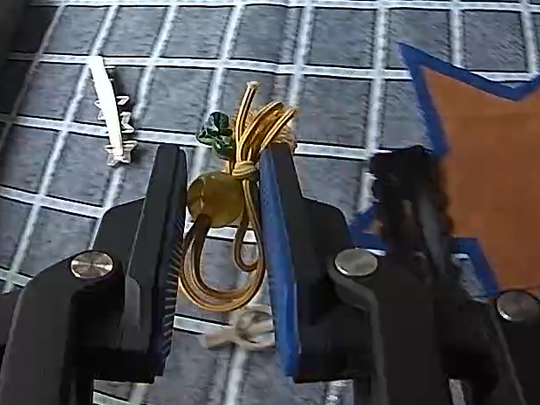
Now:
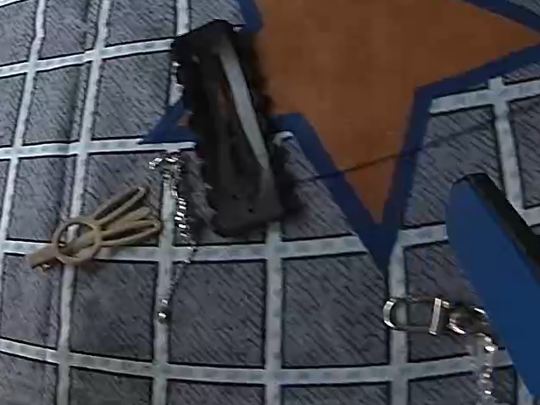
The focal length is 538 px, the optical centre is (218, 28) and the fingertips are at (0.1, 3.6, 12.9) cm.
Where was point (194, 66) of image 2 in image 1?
[390, 183]
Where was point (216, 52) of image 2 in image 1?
[413, 174]
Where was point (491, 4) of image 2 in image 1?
out of view
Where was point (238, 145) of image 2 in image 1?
[421, 259]
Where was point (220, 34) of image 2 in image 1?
[418, 159]
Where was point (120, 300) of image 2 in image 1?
[294, 384]
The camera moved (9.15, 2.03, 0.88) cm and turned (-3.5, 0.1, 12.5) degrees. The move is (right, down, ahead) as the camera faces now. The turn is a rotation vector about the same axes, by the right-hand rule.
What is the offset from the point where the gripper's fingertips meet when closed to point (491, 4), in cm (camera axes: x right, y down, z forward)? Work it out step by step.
Match in image 1: out of view, so can't triangulate
Estimated depth ≈ 17.8 cm
Right of the camera ≈ 10.0 cm
Down from the camera ≈ -0.8 cm
From the fingertips = (right, down, depth) - fingertips = (10.0, -0.8, 17.8) - (0.1, 3.6, 12.9) = (9.9, -4.4, 4.9) cm
Between the fingers? no
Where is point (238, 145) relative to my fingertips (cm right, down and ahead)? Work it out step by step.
Match in image 1: (421, 259)
Lens distortion: too large to triangulate
Estimated depth ≈ 18.3 cm
Right of the camera = (x - centre x) × depth / focal length = (238 - 218) × 18.3 / 538 = 0.7 cm
Down from the camera = (y - centre y) × depth / focal length = (145 - 28) × 18.3 / 538 = 4.0 cm
From the fingertips = (right, down, depth) - fingertips = (0.7, 4.0, 18.3) - (0.1, 3.6, 12.9) = (0.6, 0.4, 5.4) cm
Between the fingers? no
